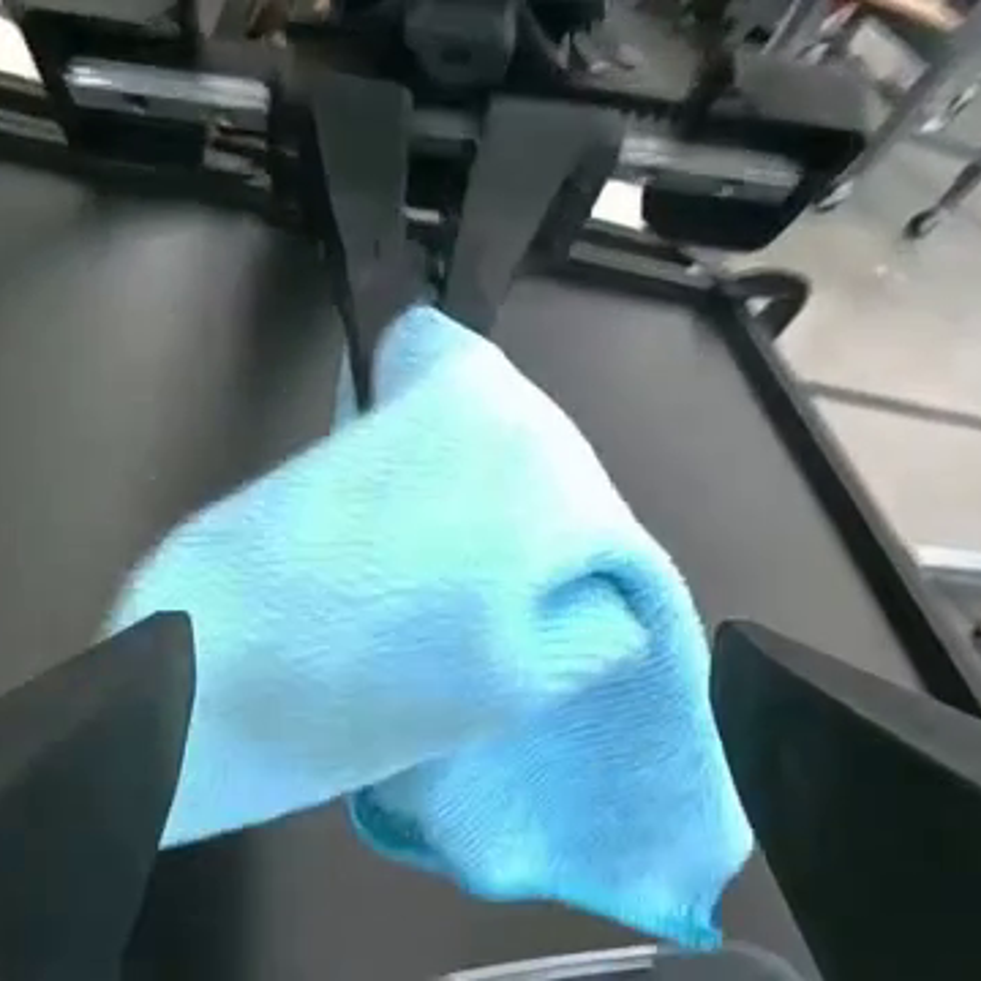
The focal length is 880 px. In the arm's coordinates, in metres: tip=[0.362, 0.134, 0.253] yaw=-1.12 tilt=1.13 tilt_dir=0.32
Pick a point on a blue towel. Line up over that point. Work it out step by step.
Blue towel: at (431, 589)
Where the gripper would land: (380, 775)
Gap right in the image ≈ 0.001 m
Gap up in the image ≈ 0.017 m
Image right, in the arm's axes = (cos(yaw), sin(yaw)) = (cos(-1.12), sin(-1.12)) = (0.436, -0.900)
Image up, in the arm's axes = (-sin(yaw), cos(yaw)) = (0.900, 0.436)
Move = gap right * image right + gap up * image up = 0.001 * (0.436, -0.900) + 0.017 * (0.900, 0.436) = (0.016, 0.007) m
New position = tip + move = (0.362, 0.134) + (0.016, 0.007) = (0.378, 0.141) m
Length of the move = sqrt(0.016^2 + 0.007^2) = 0.017 m
Lined up to begin with (within 0.02 m)? 0.017 < 0.02, so yes
